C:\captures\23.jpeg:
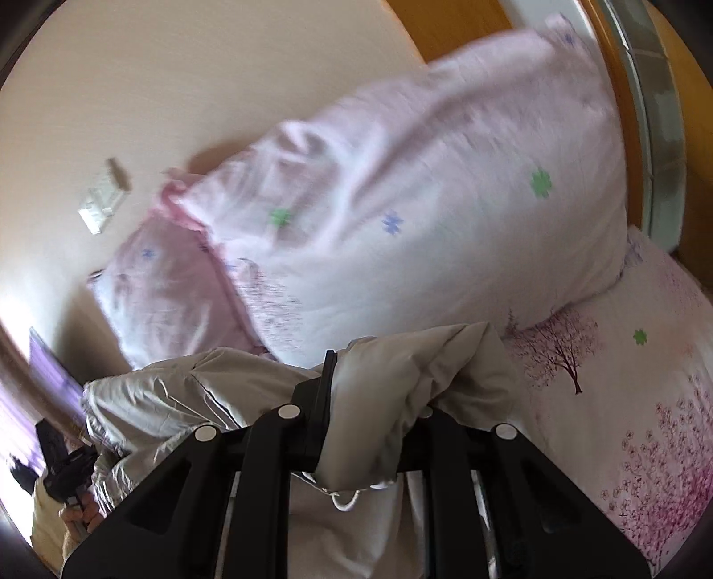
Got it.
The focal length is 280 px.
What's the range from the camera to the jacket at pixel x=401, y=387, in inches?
3.0
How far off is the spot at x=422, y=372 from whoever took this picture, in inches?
3.3
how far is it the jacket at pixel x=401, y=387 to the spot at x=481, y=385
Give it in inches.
1.6
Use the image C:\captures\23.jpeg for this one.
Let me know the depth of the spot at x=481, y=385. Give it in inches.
3.7
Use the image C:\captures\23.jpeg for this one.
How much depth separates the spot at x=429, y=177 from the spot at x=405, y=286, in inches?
1.9
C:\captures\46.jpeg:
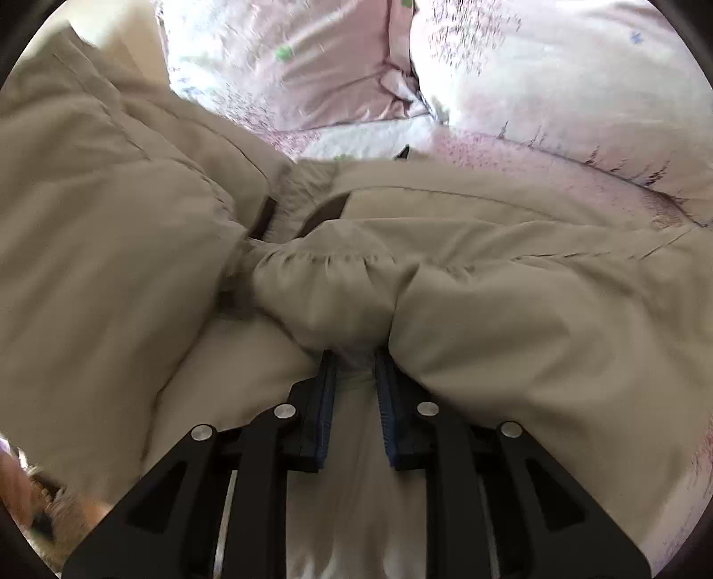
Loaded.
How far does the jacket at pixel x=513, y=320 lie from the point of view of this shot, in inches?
3.1
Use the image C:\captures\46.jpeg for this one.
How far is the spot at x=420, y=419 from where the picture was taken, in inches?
2.7
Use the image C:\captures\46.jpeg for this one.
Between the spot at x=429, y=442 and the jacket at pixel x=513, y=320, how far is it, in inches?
1.8
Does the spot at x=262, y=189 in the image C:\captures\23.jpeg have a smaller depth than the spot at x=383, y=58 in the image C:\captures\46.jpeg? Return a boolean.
true
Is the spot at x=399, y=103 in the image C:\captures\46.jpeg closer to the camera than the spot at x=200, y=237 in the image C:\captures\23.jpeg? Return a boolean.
true
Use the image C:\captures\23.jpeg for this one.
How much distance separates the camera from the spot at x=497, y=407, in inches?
3.7
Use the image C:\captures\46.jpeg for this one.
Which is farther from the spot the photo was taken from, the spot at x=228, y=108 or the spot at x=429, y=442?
spot at x=228, y=108
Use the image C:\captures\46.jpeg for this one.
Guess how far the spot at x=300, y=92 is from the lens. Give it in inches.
11.4
